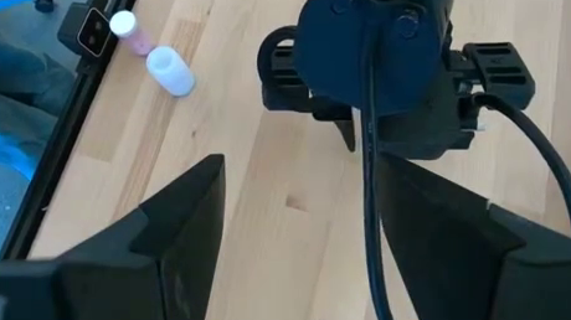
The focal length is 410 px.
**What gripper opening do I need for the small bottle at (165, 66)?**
around 3.3 centimeters

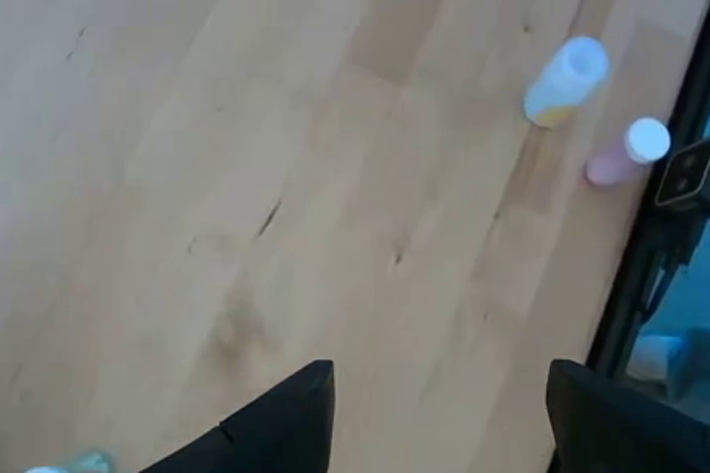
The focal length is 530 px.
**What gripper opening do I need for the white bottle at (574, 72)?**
around 3.1 centimeters

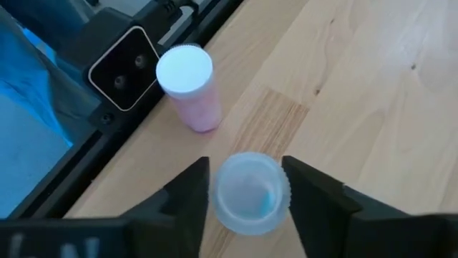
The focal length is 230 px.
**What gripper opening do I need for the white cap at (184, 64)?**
around 2.6 centimeters

